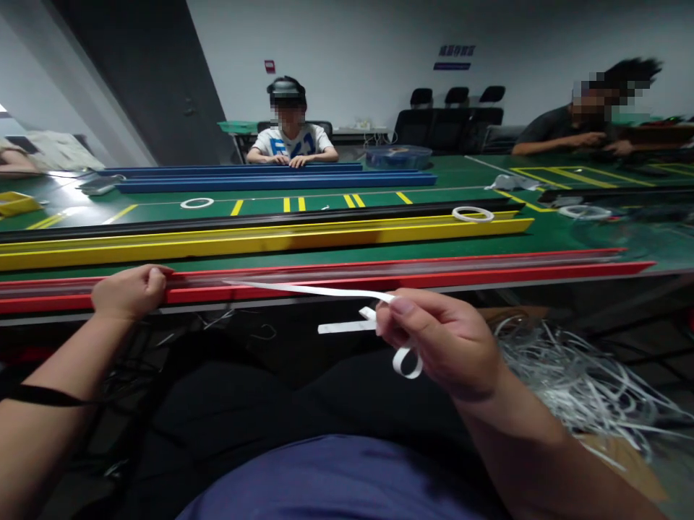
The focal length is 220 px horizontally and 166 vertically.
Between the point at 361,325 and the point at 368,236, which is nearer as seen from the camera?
the point at 361,325

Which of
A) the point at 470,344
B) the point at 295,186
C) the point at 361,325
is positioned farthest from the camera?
the point at 295,186

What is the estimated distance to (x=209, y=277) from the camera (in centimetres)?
42.4

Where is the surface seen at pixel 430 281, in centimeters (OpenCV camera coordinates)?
(15.9, 5.4, 44.5)

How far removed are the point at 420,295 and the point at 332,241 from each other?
383mm

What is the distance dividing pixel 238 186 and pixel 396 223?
740 mm

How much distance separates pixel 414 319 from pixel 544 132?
2.067m

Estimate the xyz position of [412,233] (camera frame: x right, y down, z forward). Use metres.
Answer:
(0.157, -0.086, 0.559)

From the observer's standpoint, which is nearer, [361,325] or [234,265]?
[361,325]

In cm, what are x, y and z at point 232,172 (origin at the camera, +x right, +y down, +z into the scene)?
(-55.9, -56.6, 103.8)

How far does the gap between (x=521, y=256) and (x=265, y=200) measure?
2.633 feet

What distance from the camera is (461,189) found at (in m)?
0.948

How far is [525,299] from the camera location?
1.523m

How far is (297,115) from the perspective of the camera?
113.7cm

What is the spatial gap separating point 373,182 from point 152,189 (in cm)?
92.9

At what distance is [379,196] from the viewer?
870 mm

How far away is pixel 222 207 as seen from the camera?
2.478 feet

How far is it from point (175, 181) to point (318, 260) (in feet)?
3.104

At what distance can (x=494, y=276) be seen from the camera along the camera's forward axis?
484 millimetres

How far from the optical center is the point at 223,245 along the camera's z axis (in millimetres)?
515

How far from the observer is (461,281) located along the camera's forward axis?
1.521ft

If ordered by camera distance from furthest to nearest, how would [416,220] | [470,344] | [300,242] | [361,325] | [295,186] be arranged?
[295,186], [416,220], [300,242], [361,325], [470,344]
